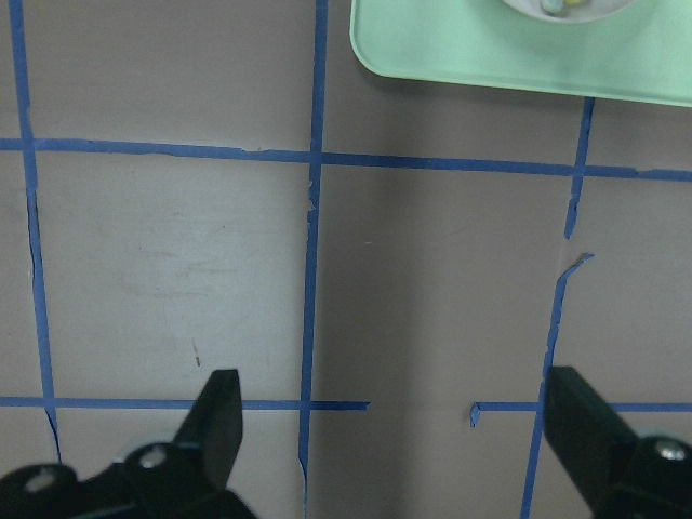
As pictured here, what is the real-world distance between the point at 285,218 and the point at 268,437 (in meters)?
0.220

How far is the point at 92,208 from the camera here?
1.415 feet

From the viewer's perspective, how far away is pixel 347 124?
432mm

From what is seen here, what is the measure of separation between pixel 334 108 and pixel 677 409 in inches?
18.39

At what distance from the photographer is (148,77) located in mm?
410

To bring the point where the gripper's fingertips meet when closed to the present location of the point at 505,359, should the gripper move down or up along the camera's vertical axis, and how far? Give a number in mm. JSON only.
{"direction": "down", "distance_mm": 62}

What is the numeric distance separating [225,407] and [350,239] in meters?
0.334

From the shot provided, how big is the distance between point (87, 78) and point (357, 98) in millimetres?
219

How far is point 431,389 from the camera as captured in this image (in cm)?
50.1

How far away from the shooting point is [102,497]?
96 millimetres

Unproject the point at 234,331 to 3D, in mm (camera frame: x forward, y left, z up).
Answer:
(468, 112, -68)

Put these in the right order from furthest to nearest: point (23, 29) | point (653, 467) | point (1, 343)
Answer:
point (1, 343)
point (23, 29)
point (653, 467)

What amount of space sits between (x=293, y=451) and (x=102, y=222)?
28.2 centimetres

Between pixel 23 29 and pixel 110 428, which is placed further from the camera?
pixel 110 428

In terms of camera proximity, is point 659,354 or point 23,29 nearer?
point 23,29

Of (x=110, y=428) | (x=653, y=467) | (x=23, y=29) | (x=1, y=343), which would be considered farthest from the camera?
(x=110, y=428)

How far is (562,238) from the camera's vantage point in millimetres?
472

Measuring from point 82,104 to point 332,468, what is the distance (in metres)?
0.407

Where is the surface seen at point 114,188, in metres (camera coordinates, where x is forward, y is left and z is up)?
(0.429, 0.204, 0.058)

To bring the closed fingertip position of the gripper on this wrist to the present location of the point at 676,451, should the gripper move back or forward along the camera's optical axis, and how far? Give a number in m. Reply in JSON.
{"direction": "back", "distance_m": 0.063}

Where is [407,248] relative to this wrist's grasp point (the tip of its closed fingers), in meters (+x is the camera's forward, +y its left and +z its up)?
(0.303, -0.036, 0.047)

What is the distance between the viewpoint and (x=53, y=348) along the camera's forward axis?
1.507 ft

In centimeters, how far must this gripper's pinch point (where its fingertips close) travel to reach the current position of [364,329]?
32.1

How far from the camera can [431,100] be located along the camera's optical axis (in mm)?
432

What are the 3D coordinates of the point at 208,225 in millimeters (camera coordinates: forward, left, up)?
(442, 128, 28)

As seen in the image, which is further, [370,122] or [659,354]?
[659,354]

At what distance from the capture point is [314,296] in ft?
1.530
